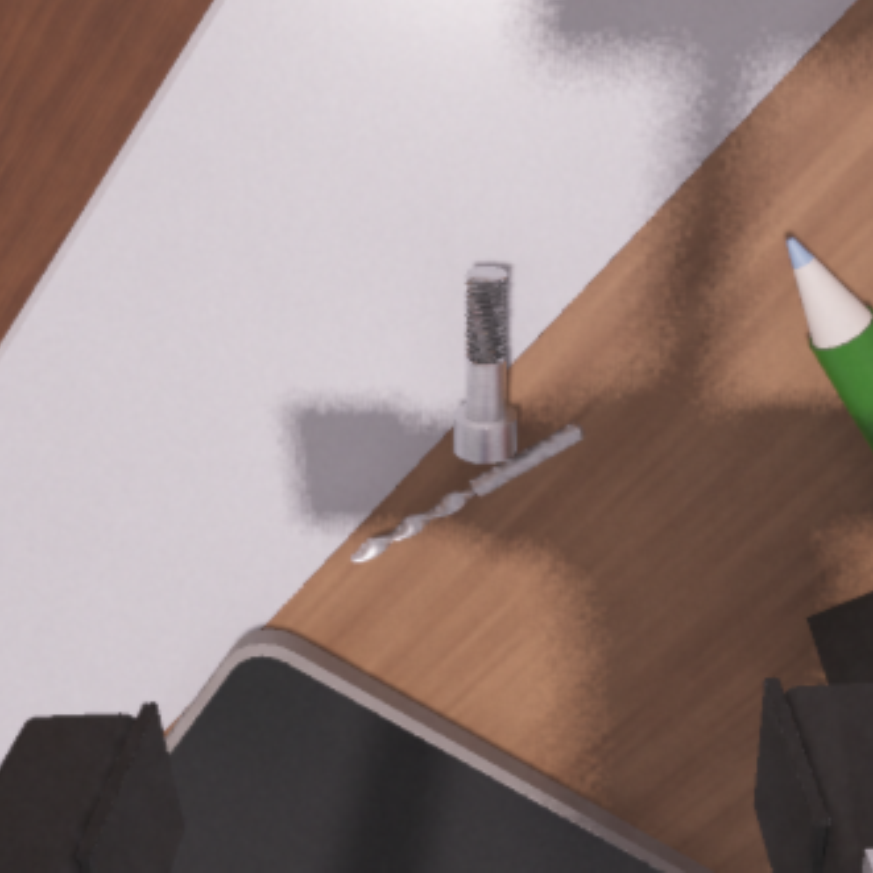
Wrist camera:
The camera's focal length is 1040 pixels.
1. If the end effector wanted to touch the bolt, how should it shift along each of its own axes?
0.1 cm to the right, 0.8 cm up and 8.5 cm forward, gripper frame.
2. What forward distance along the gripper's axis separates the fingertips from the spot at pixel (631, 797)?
Looks like 9.1 cm.
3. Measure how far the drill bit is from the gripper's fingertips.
Around 9.3 cm to the drill bit.
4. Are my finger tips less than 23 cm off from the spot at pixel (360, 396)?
yes
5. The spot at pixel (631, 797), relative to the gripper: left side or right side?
Right, that's it.
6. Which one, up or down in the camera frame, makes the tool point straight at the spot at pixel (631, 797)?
Down, in the camera frame.
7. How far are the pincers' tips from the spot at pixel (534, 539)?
It measures 10.0 cm.
